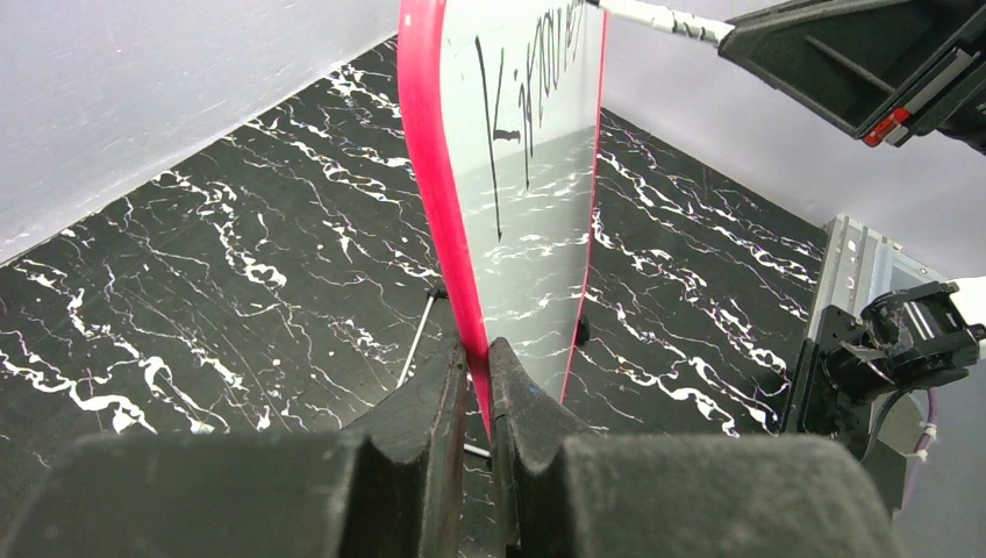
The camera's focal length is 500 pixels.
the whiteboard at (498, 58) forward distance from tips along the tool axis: 2.5 cm
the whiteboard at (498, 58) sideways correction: Right 0.5 cm
